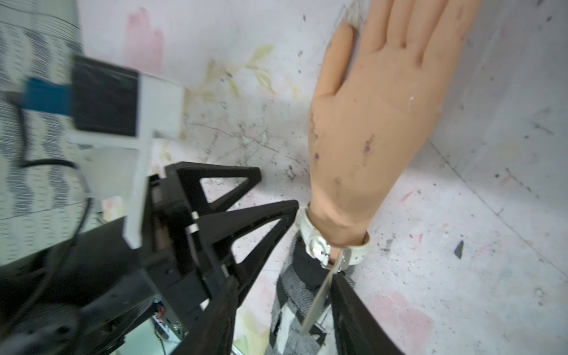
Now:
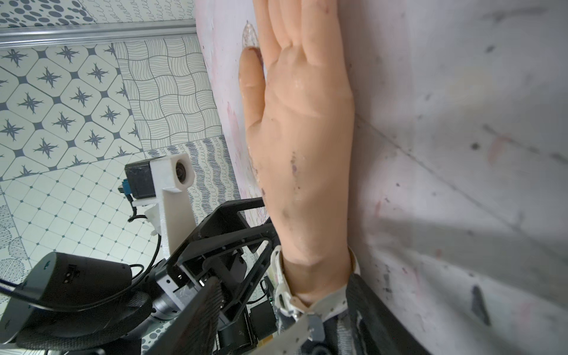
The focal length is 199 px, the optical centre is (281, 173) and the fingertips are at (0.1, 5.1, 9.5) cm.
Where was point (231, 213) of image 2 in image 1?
[194, 179]
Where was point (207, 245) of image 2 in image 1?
[234, 221]
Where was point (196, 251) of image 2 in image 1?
[225, 229]
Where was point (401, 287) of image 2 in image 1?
[401, 246]
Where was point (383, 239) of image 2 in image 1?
[402, 216]
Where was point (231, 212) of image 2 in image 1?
[194, 177]
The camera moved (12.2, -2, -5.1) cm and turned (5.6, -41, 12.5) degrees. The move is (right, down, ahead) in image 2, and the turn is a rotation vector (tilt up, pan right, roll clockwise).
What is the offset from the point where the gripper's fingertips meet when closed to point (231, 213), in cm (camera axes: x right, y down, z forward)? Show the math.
In image 1: (194, 179)
Lens distortion: small
With the camera's turn undone = (194, 179) rotated by (-5.6, 41, -12.5) degrees = (348, 201)
Parallax in x = 348 - 231 = 117 px
Pixels from centre = 348 - 281 = 67 px
Depth = (focal length * move right - pixels from centre * move ahead) / parallax = (199 * 12.2 - 67 * (-5.1)) / 117 = (2427.8 - (-341.7)) / 117 = 2769.5 / 117 = 23.7 cm
Right of the camera ~ -5.9 cm
Down from the camera ~ 4.4 cm
From the fingertips = (right, down, depth) - fingertips = (-5.9, 4.4, 23.7) - (0.1, 5.1, 9.5) = (-6.0, -0.7, 14.2) cm
Between the fingers? no
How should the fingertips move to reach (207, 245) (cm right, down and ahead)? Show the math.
In image 1: (234, 221)
Lens distortion: small
With the camera's turn undone = (234, 221) rotated by (-5.6, 41, -12.5) degrees = (402, 243)
Parallax in x = 402 - 207 = 195 px
Pixels from centre = 402 - 281 = 121 px
Depth = (focal length * move right - pixels from centre * move ahead) / parallax = (199 * 12.2 - 121 * (-5.1)) / 195 = (2427.8 - (-617.1)) / 195 = 3044.9 / 195 = 15.6 cm
Right of the camera ~ -5.8 cm
Down from the camera ~ 5.3 cm
From the fingertips = (right, down, depth) - fingertips = (-5.8, 5.3, 15.6) - (0.1, 5.1, 9.5) = (-5.9, 0.2, 6.1) cm
Between the fingers? no
